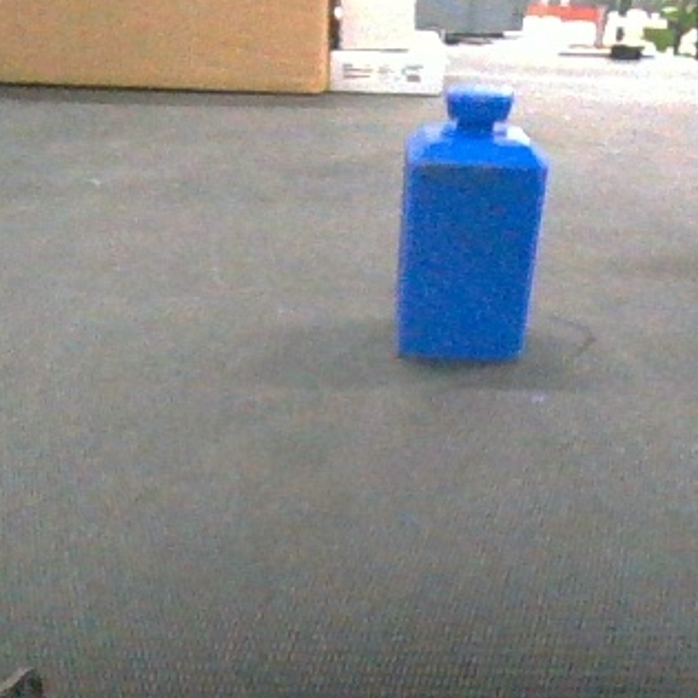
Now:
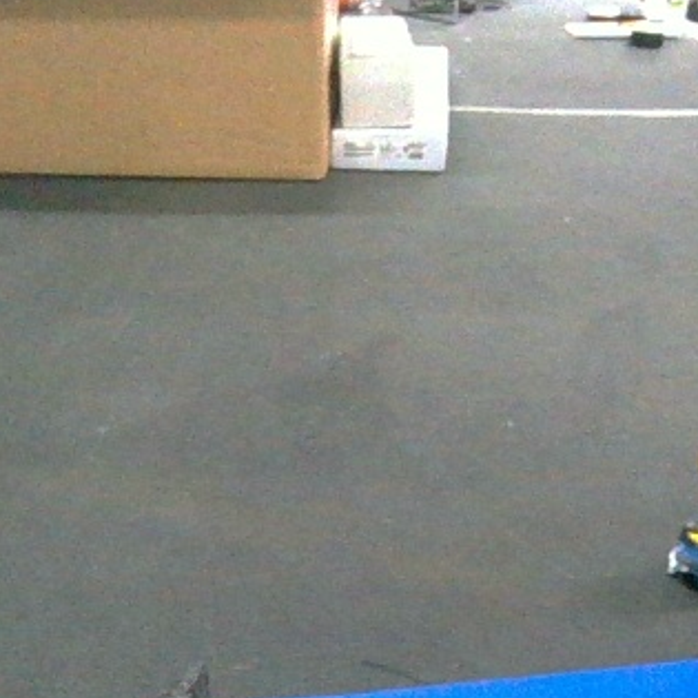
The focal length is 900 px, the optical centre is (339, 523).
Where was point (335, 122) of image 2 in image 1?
[334, 45]
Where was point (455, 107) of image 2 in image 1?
[446, 73]
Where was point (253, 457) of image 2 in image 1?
[258, 199]
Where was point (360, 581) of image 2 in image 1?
[379, 251]
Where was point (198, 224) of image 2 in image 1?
[195, 107]
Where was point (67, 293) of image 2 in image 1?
[61, 131]
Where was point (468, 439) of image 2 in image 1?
hidden
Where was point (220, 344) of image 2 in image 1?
[220, 154]
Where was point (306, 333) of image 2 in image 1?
[309, 151]
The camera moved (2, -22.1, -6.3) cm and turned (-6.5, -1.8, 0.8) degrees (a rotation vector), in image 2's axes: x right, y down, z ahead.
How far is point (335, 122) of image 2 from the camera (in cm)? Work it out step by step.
In image 1: (334, 45)
Lens distortion: small
With the camera's turn undone = (334, 45) rotated by (6.5, 1.8, -0.8) degrees = (355, -95)
Disparity in y = -95 - 122 = -217 px
Pixels from centre = -95 - 523 = -618 px
Depth = (focal length · move down - pixels from centre · move ahead) / disparity = (900 · (-22.1) - (-618) · (-6.3)) / (-217) = (-19890 - 3893.4) / (-217) = -23783.4 / (-217) = 109.6 cm
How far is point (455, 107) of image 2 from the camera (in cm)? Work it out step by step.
In image 1: (446, 73)
Lens distortion: small
With the camera's turn undone = (446, 73) rotated by (6.5, 1.8, -0.8) degrees = (476, -67)
Disparity in y = -67 - 107 = -174 px
Pixels from centre = -67 - 523 = -590 px
Depth = (focal length · move down - pixels from centre · move ahead) / disparity = (900 · (-22.1) - (-590) · (-6.3)) / (-174) = (-19890 - 3717) / (-174) = -23607 / (-174) = 135.7 cm
